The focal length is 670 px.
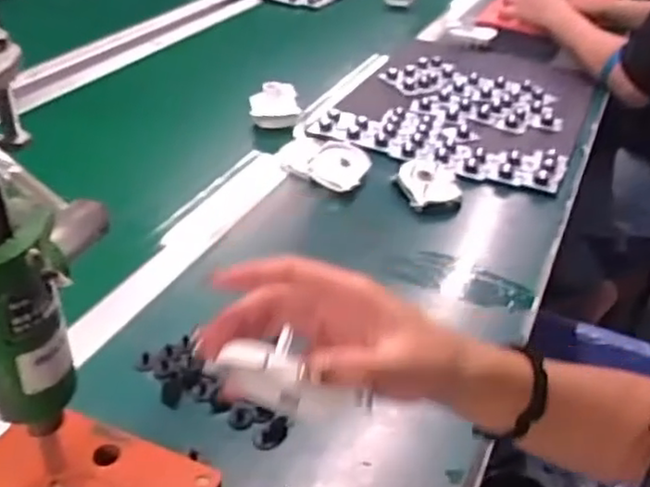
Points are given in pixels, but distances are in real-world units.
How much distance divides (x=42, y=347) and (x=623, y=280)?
148.1 cm

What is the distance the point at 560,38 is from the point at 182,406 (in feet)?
3.334

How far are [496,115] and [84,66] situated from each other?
2.246 feet

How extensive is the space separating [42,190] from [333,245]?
0.408 m

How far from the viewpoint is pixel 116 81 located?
3.780 feet

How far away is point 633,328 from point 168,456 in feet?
4.593

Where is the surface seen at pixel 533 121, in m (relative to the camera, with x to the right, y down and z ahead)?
(0.313, -0.183, 1.004)

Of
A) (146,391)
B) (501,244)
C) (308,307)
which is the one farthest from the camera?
(501,244)

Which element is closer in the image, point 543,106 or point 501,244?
point 501,244

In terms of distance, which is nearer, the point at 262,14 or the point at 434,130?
the point at 434,130

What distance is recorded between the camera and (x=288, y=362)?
1.095 feet

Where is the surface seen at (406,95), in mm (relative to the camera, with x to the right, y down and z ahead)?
(129, -232, 1053)

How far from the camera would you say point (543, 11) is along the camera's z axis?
1254mm

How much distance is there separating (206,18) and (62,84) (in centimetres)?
42.0

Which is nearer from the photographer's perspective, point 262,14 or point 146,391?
point 146,391

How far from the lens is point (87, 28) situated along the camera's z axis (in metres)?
1.810

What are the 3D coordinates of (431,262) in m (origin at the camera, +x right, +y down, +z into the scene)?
(0.118, 0.021, 0.736)

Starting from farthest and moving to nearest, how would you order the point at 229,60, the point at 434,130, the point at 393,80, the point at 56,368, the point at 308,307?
the point at 229,60 > the point at 393,80 > the point at 434,130 > the point at 308,307 > the point at 56,368

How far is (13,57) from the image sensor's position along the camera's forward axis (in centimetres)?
26.6

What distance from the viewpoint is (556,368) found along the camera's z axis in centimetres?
46.2

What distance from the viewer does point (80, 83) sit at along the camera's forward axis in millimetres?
1103

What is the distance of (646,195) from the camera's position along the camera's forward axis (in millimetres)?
1185

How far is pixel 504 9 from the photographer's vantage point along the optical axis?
4.154 feet
